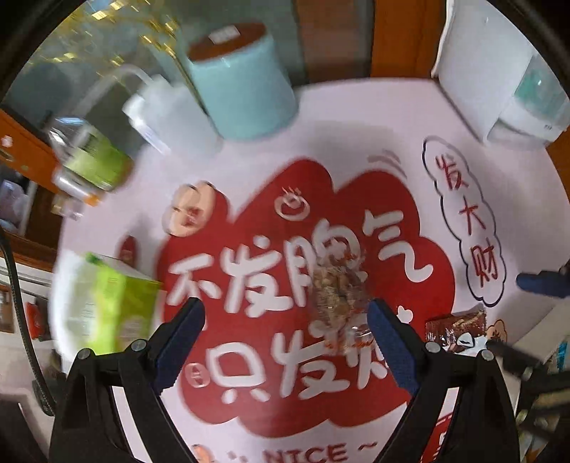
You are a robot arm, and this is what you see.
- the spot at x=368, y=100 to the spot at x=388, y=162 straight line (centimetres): 11.2
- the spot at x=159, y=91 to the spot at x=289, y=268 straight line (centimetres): 22.3
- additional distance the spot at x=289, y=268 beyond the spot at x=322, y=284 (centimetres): 3.0
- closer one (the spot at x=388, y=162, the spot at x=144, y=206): spot at x=388, y=162
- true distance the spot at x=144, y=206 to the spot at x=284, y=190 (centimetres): 20.0
